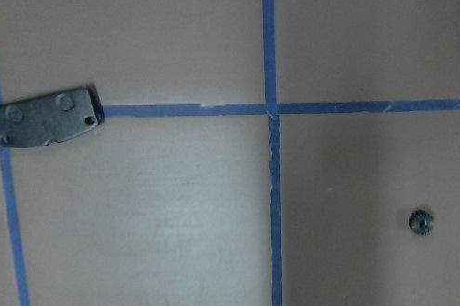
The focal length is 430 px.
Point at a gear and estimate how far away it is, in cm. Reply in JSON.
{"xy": [422, 219], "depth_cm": 40.2}
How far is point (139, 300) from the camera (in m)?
0.419
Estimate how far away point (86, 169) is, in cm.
39.0
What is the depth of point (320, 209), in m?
0.404
